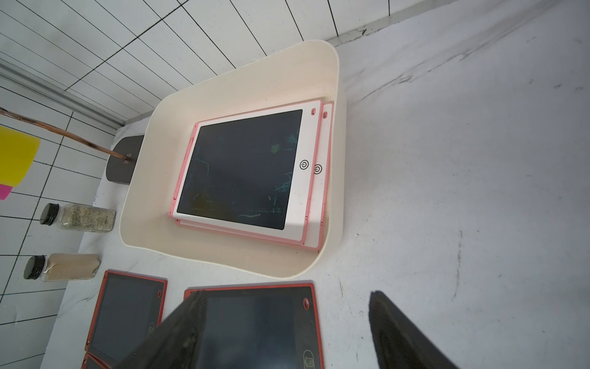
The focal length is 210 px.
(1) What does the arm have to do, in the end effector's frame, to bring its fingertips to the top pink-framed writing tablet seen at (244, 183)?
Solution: 6.7 centimeters left; 5.3 centimeters down; 22.2 centimeters forward.
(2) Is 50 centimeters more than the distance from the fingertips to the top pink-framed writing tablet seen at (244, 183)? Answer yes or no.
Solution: Yes.
